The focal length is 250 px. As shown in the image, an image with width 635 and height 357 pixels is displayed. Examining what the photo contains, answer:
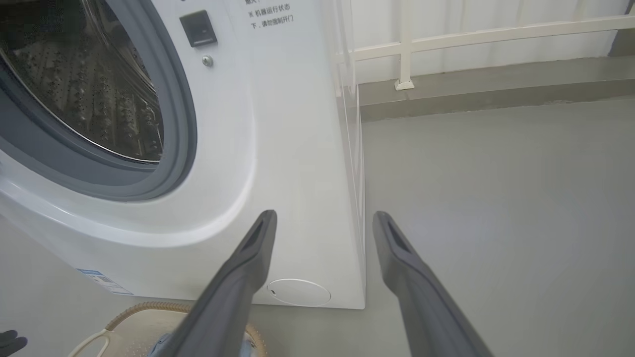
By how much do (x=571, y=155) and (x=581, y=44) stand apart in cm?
58.6

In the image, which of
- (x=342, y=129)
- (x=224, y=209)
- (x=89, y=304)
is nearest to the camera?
(x=342, y=129)

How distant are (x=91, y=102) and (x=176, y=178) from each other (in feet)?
1.105

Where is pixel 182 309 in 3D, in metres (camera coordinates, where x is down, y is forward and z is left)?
(0.195, 0.356, 0.206)

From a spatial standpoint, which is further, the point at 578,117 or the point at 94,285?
the point at 578,117

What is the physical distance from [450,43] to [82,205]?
3.531 feet

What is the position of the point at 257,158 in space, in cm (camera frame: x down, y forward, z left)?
(-2.0, 22.5, 5.8)

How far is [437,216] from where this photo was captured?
563 millimetres

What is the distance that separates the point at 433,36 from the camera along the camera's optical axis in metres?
0.832

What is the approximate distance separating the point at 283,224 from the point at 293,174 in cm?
8.0

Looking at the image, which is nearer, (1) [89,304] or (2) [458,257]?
(2) [458,257]

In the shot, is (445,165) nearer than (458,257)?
No

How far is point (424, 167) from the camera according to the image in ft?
2.297

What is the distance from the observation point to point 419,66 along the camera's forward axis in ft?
3.181

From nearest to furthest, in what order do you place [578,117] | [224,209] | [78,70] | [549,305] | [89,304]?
[224,209], [549,305], [78,70], [89,304], [578,117]

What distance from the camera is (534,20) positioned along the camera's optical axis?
760mm

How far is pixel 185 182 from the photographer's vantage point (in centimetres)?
28.8

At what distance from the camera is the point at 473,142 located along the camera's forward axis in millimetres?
738

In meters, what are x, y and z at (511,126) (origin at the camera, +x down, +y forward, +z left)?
(-0.173, 0.757, -0.617)

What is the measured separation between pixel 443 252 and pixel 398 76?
0.752 meters

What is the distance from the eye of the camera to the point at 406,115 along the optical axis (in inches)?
36.27

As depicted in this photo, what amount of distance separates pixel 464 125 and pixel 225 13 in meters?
0.856

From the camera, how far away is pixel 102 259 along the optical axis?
422 mm
